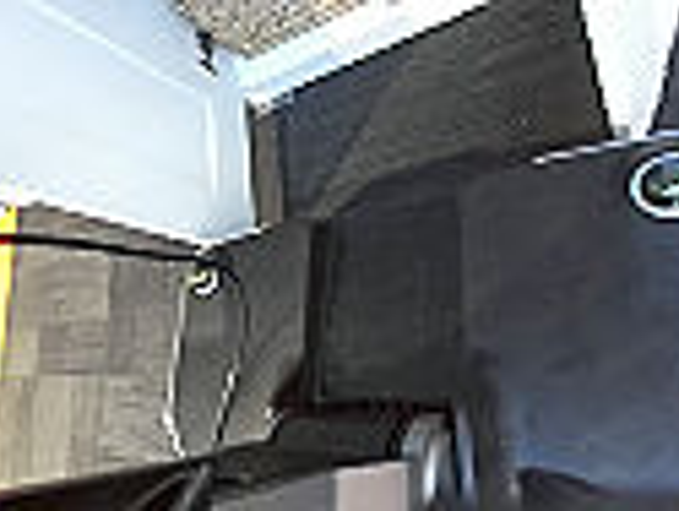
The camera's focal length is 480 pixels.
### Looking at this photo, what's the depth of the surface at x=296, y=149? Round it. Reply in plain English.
Close to 1.01 m.

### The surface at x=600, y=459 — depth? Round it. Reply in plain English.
I'd estimate 0.39 m.

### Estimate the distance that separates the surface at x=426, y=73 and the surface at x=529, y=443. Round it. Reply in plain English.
roughly 0.67 m

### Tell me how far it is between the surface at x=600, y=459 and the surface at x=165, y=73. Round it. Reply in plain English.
Roughly 0.83 m in a straight line.

